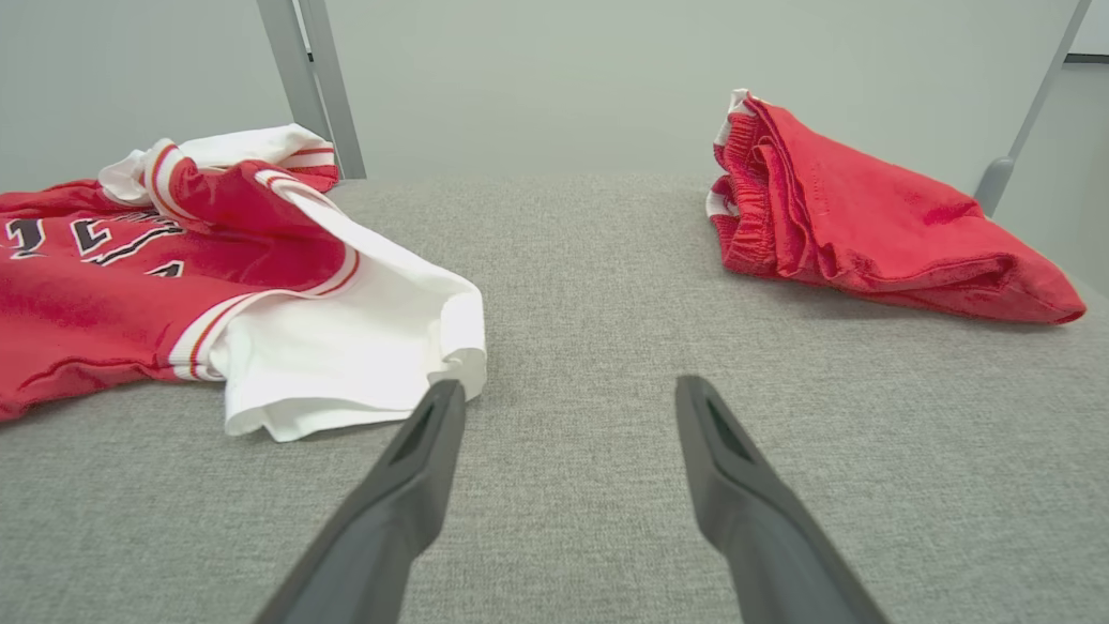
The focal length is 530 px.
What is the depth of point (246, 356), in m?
0.199
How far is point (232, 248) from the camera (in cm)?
27.6
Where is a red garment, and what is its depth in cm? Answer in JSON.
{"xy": [837, 221], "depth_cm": 24.7}
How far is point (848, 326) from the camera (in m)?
0.247
